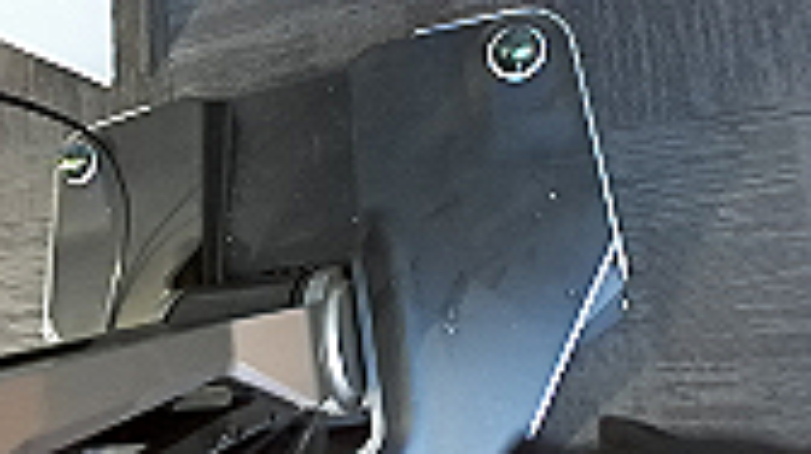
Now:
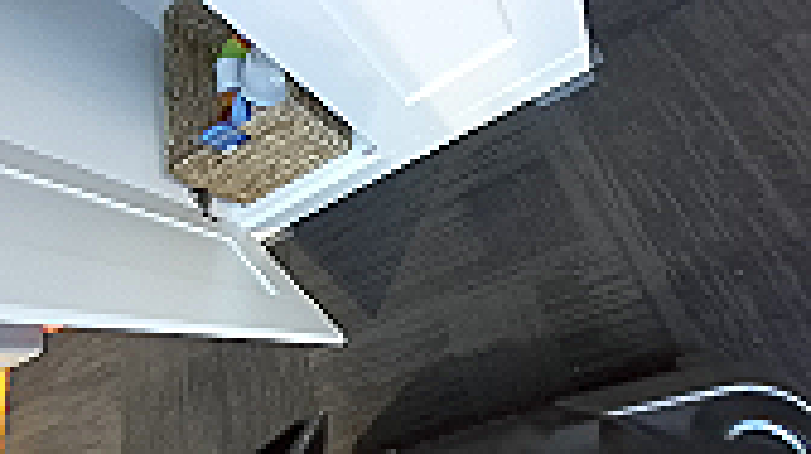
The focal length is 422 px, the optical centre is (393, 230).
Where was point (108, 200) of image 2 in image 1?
out of view
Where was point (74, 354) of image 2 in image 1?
out of view
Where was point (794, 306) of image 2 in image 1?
[602, 47]
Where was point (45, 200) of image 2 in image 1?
out of view
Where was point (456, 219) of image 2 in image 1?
out of view
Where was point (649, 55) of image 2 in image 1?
out of view
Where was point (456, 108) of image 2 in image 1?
out of view
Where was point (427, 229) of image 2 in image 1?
out of view
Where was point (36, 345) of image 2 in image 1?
out of view
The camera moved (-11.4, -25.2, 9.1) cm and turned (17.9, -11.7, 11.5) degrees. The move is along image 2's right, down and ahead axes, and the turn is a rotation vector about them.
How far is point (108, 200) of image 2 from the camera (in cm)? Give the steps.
In image 1: out of view, so can't triangulate
Depth by eye: about 66.5 cm
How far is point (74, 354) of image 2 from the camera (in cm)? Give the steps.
In image 1: out of view, so can't triangulate
Depth by eye: about 126.0 cm
